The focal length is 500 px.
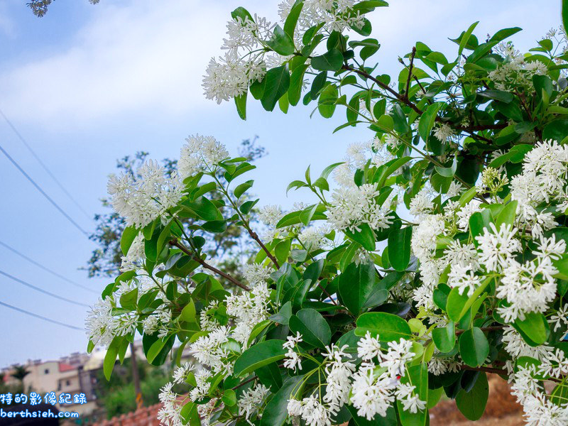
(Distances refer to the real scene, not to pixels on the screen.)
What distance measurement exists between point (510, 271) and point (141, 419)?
5.61 meters

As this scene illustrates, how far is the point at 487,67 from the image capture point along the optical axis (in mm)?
1164

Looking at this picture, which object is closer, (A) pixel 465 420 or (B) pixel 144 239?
(B) pixel 144 239

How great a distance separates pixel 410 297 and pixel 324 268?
0.67ft

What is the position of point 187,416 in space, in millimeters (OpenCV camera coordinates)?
(-192, 404, 980)

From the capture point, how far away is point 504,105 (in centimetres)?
118

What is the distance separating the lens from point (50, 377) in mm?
10118

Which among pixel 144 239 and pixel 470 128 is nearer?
pixel 144 239

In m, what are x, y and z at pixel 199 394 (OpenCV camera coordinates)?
(-0.16, 0.35, 0.95)

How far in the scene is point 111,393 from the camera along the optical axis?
9.73 metres

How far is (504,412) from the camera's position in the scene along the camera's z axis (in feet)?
13.7

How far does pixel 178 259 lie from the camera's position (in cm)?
111

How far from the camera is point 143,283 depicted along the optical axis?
1.15 m

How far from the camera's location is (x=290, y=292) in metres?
0.93

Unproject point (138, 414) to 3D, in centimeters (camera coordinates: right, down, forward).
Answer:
(-167, 231, 565)

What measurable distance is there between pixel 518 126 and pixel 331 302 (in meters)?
0.58

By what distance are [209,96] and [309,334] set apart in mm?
493

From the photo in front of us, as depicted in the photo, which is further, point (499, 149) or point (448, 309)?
point (499, 149)

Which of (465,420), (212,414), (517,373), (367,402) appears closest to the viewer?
(367,402)

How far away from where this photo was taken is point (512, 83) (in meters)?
1.23

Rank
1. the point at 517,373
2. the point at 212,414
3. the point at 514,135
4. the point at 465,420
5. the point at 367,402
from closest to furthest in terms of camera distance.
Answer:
the point at 367,402
the point at 517,373
the point at 212,414
the point at 514,135
the point at 465,420

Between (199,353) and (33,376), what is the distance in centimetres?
1092

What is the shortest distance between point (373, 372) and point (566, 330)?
0.32 metres
